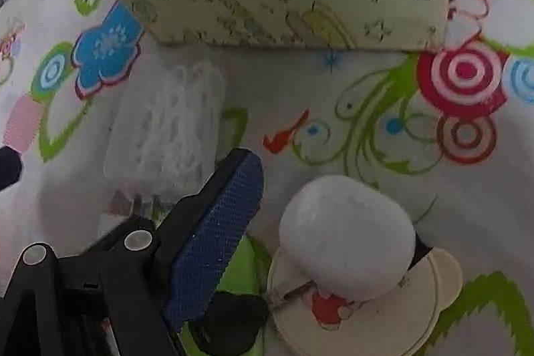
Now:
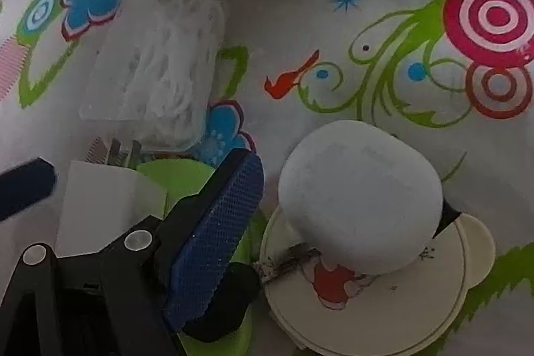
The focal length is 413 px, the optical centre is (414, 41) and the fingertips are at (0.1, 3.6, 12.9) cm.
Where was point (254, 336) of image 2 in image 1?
out of view
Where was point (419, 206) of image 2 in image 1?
[396, 243]
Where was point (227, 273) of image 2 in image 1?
[235, 292]
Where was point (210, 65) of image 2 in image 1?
[214, 126]
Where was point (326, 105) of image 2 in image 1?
[317, 159]
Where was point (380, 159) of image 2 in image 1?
[361, 206]
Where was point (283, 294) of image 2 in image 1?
[287, 318]
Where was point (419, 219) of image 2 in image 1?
[396, 254]
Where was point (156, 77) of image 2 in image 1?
[168, 138]
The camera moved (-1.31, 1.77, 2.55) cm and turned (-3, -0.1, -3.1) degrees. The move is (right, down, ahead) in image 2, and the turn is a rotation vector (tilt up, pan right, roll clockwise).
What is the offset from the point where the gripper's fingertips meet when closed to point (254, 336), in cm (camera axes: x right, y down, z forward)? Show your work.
Same point in image 1: out of view, so can't triangulate
Depth by eye: about 11.4 cm
Right of the camera: about -5.9 cm
Down from the camera: about 10.9 cm
Offset = (right, down, depth) - fingertips = (-5.9, 10.9, 11.4) - (0.1, 3.6, 12.9) = (-6.0, 7.3, -1.5) cm
Between the fingers? no
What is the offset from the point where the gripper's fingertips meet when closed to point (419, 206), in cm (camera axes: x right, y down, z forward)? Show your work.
Same point in image 1: (396, 243)
Lens distortion: too large to triangulate
Depth by eye: about 12.1 cm
Right of the camera: about 0.1 cm
Down from the camera: about 5.1 cm
Offset = (right, down, depth) - fingertips = (0.1, 5.1, 12.1) - (0.1, 3.6, 12.9) = (0.0, 1.5, -0.8) cm
Between the fingers? maybe
